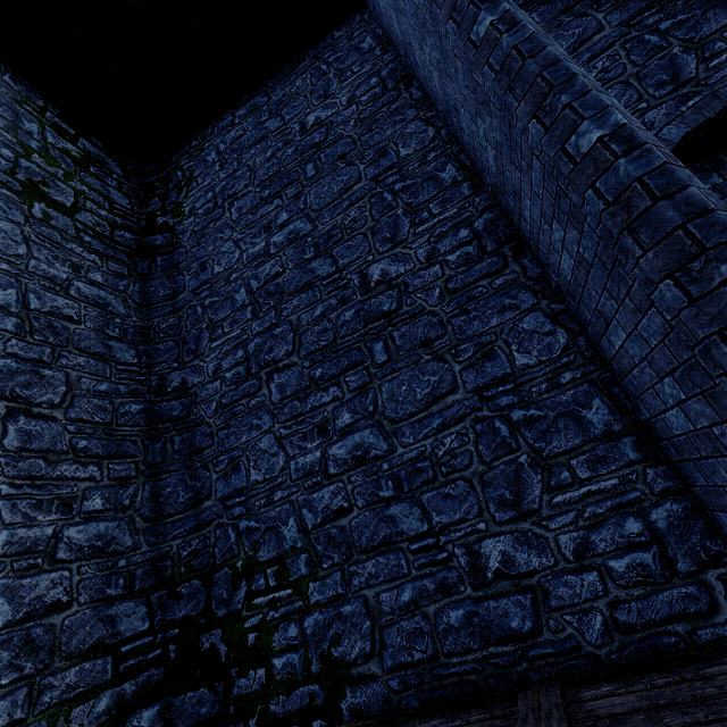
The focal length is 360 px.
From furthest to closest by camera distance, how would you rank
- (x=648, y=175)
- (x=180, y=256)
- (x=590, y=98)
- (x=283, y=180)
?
(x=180, y=256)
(x=283, y=180)
(x=590, y=98)
(x=648, y=175)

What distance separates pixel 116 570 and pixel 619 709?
4885mm

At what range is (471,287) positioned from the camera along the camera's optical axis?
4.23 metres

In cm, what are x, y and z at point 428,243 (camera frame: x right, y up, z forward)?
(83, 153, 463)

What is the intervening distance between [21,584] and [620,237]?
18.6 feet

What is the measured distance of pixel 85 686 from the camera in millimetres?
3520

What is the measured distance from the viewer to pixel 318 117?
6.23m

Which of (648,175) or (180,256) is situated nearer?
(648,175)

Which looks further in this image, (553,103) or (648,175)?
(553,103)

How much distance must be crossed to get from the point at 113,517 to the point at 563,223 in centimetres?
573

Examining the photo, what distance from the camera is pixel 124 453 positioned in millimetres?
4855

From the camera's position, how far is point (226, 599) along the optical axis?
4293mm

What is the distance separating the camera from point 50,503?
12.8ft

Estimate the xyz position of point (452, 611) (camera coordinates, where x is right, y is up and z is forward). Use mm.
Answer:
(827, -2303, 3373)

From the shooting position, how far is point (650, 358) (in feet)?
8.44

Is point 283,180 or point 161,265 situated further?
point 161,265

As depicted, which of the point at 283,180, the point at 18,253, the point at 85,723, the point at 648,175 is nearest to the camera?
the point at 648,175

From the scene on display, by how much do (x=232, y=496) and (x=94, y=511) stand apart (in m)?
1.52

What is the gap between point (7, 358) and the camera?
4.13 m

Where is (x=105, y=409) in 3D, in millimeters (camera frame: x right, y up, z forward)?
(-3502, -623, 4926)

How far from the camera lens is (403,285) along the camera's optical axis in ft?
15.1

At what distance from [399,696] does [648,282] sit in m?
3.98

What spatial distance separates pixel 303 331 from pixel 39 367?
3200 mm
